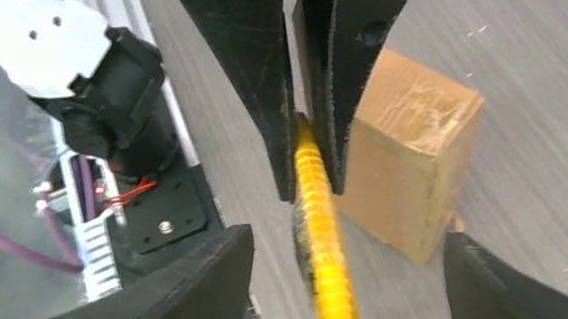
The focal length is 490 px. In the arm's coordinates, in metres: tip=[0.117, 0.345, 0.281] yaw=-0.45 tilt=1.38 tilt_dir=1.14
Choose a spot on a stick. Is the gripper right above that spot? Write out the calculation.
Stick: pixel (334, 308)
Spot straight below the gripper: (345, 242)
Error right in the picture ≈ 0.001 m
Error up in the picture ≈ -0.028 m
Picture right, in the arm's axes = (cos(yaw), sin(yaw)) = (cos(-0.45), sin(-0.45)) = (0.900, -0.435)
Picture up, in the arm's axes = (-sin(yaw), cos(yaw)) = (0.435, 0.900)
Move = error right * picture right + error up * picture up = 0.001 * (0.900, -0.435) + (-0.028) * (0.435, 0.900) = (-0.011, -0.026) m
Target = tip + move = (0.117, 0.345) + (-0.011, -0.026) = (0.106, 0.319) m
Length of the move = sqrt((-0.011)^2 + (-0.026)^2) = 0.028 m
Lined up (within 0.02 m)? 0.028 >= 0.02, so no
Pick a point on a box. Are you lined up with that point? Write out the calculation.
Box: pixel (410, 151)
Spot straight below the gripper: (345, 242)
Error right in the picture ≈ 0.027 m
Error up in the picture ≈ 0.085 m
Picture right, in the arm's axes = (cos(yaw), sin(yaw)) = (cos(-0.45), sin(-0.45)) = (0.900, -0.435)
Picture up, in the arm's axes = (-sin(yaw), cos(yaw)) = (0.435, 0.900)
Move = error right * picture right + error up * picture up = 0.027 * (0.900, -0.435) + 0.085 * (0.435, 0.900) = (0.061, 0.065) m
Target = tip + move = (0.117, 0.345) + (0.061, 0.065) = (0.178, 0.410) m
Length of the move = sqrt(0.061^2 + 0.065^2) = 0.089 m
Lined up (within 0.02 m)? 0.089 >= 0.02, so no
